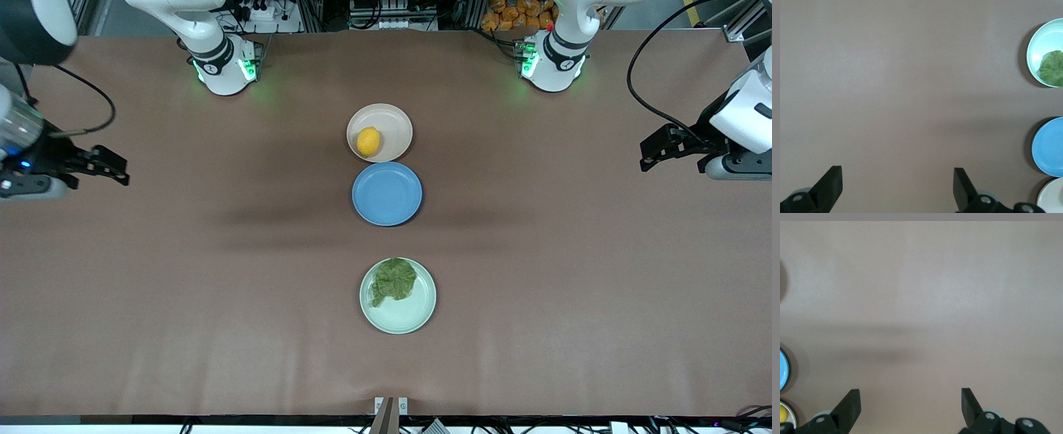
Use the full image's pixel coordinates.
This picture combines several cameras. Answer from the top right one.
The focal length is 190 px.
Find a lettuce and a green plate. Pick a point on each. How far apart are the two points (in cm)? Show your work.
Lettuce: at (1053, 68), depth ≈ 57.8 cm
Green plate: at (1035, 41), depth ≈ 57.0 cm
Gap in the image plane ≈ 10.1 cm
Depth gap = 57.8 - 57.0 = 0.8 cm
Distance = √(gap in the image plane² + depth gap²) = √(10.1² + 0.8²) = 10.1 cm
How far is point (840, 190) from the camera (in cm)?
14.8
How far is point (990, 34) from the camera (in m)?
0.578
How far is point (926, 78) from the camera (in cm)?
59.7
